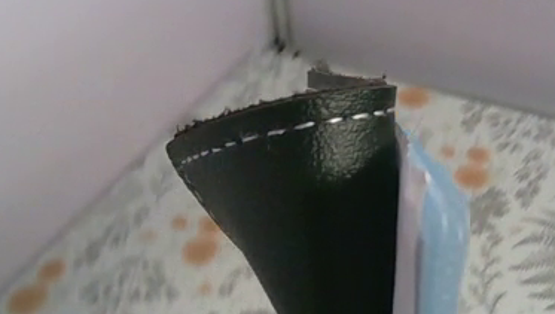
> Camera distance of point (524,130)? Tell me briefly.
Somewhere near 31.5 inches.
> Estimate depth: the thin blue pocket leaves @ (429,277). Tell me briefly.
Approximately 2.4 inches.
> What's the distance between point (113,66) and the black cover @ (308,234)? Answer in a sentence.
That's roughly 28.6 inches.
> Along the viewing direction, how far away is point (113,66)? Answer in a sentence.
Its depth is about 30.1 inches.
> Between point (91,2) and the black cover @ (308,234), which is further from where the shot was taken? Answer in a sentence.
Point (91,2) sits farther back.
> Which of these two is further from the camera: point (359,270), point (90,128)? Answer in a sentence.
I'd go with point (90,128).
